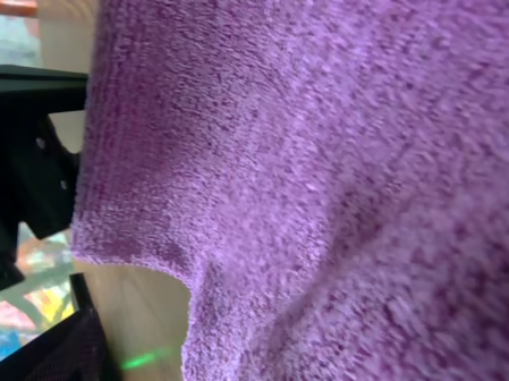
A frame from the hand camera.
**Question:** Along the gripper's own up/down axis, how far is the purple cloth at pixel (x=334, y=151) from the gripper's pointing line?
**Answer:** Jog 0.044 m up.

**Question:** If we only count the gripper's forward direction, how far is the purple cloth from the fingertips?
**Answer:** About 0.020 m.

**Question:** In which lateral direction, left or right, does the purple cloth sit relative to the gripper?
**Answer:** For the purple cloth, it's right.

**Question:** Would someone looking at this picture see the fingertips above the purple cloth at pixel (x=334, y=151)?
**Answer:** No.

